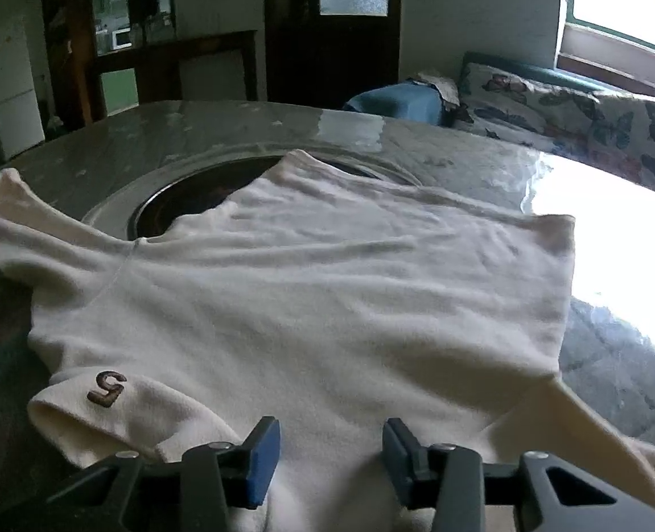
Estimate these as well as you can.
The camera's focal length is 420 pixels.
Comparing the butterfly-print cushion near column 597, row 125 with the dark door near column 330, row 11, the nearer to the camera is the butterfly-print cushion.
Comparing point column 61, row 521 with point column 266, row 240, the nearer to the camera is point column 61, row 521.
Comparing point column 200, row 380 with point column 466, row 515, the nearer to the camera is point column 466, row 515.
